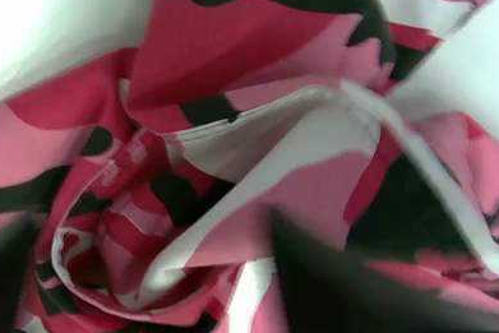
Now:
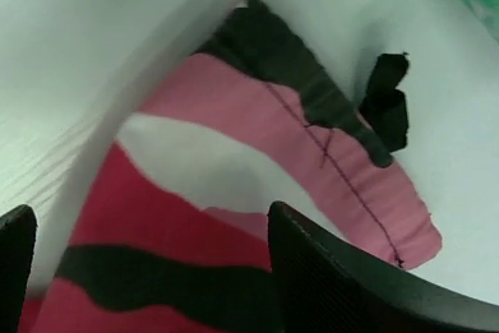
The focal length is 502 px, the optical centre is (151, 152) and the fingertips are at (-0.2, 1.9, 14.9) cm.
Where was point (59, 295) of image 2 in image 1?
[162, 6]
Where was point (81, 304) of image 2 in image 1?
[182, 7]
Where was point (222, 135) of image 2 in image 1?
out of view
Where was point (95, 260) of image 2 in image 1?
out of view
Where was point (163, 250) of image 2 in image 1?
out of view
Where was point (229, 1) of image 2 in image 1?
out of view
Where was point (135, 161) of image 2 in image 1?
out of view
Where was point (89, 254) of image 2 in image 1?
out of view
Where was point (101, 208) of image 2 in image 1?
out of view
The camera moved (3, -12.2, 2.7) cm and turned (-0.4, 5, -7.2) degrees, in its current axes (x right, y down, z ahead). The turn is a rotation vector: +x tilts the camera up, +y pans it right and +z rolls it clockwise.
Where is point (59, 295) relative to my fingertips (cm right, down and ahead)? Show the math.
Match in image 1: (162, 6)
Lens distortion: small
Without the rotation = (162, 6) rotated by (0.4, -5, 7.2) degrees = (137, 2)
Shift in y = 2 − 295 = -293 px
Pixels from centre = 2 − 152 = -150 px
Depth = (focal length × move down − pixels from centre × move ahead) ÷ shift = (502 × (-12.2) − (-150) × 2.7) ÷ (-293) = (-6124.4 − (-405)) ÷ (-293) = -5719.4 ÷ (-293) = 19.5 cm
Right of the camera = (x − centre x) × depth ÷ focal length = (59 − 151) × 19.5 ÷ 502 = -3.6 cm
Down from the camera = (y − centre y) × depth ÷ focal length = (295 − 152) × 19.5 ÷ 502 = 5.6 cm
Offset = (right, down, depth) − fingertips = (-3.6, 5.6, 19.5) − (-0.2, 1.9, 14.9) = (-3.4, 3.7, 4.6) cm
Would closing now pinch that exact spot? no
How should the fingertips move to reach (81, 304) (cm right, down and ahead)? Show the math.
Match in image 1: (182, 7)
Lens distortion: small
Without the rotation = (182, 7) rotated by (0.4, -5, 7.2) degrees = (156, 6)
Shift in y = 6 − 304 = -298 px
Pixels from centre = 6 − 152 = -146 px
Depth = (focal length × move down − pixels from centre × move ahead) ÷ shift = (502 × (-12.2) − (-146) × 2.7) ÷ (-298) = (-6124.4 − (-394.2)) ÷ (-298) = -5730.2 ÷ (-298) = 19.2 cm
Right of the camera = (x − centre x) × depth ÷ focal length = (81 − 151) × 19.2 ÷ 502 = -2.7 cm
Down from the camera = (y − centre y) × depth ÷ focal length = (304 − 152) × 19.2 ÷ 502 = 5.8 cm
Offset = (right, down, depth) − fingertips = (-2.7, 5.8, 19.2) − (-0.2, 1.9, 14.9) = (-2.5, 3.9, 4.3) cm
Would closing now pinch that exact spot? no
